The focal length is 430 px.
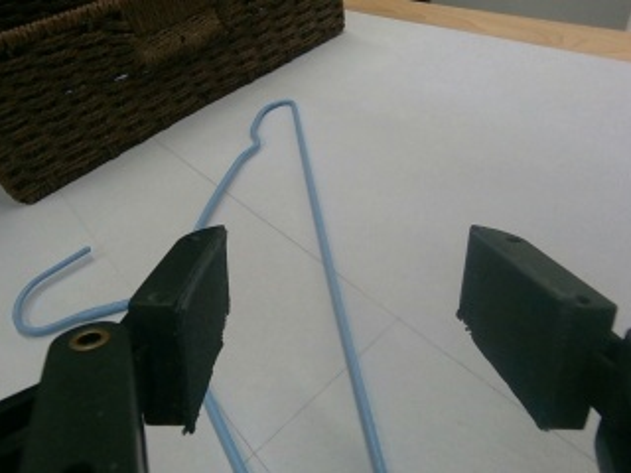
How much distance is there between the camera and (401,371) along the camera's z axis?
198mm

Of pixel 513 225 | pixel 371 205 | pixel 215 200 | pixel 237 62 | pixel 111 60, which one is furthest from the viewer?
pixel 237 62

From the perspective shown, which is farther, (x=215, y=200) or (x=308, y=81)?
(x=308, y=81)

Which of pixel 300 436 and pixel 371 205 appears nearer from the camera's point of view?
pixel 300 436

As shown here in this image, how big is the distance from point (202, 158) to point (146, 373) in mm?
296

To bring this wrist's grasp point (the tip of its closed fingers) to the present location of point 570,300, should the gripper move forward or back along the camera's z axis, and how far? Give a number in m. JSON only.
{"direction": "back", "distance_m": 0.042}

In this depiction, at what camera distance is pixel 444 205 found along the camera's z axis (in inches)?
10.47

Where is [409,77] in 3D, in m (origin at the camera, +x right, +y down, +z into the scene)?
(0.083, -0.141, 0.381)

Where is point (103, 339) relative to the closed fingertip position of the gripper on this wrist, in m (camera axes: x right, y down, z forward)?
(-0.040, 0.010, -0.045)

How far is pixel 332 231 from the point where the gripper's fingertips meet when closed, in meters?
0.15

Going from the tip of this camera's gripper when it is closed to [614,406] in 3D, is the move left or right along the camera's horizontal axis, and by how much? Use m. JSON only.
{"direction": "right", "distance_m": 0.040}

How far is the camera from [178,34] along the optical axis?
0.36 m

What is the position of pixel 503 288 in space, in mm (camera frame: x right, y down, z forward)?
(38, 11, 87)

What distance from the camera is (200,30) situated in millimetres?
368

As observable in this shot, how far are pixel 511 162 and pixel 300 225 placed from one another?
144 mm

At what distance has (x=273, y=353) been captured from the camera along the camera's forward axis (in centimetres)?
21.5

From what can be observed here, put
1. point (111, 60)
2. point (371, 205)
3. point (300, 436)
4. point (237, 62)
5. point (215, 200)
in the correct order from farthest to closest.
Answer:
point (237, 62), point (111, 60), point (215, 200), point (371, 205), point (300, 436)

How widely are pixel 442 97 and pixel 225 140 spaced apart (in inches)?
7.19

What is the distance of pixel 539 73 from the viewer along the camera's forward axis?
0.35m

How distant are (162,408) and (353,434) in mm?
128

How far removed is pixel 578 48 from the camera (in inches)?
16.00

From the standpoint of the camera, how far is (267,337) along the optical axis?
0.728ft

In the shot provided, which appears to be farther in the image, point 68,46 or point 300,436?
point 68,46

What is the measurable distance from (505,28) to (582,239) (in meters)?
0.33

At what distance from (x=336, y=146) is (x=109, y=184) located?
7.32 inches

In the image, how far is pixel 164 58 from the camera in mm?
358

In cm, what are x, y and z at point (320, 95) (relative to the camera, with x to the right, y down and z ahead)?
(0.4, -12.7, 38.6)
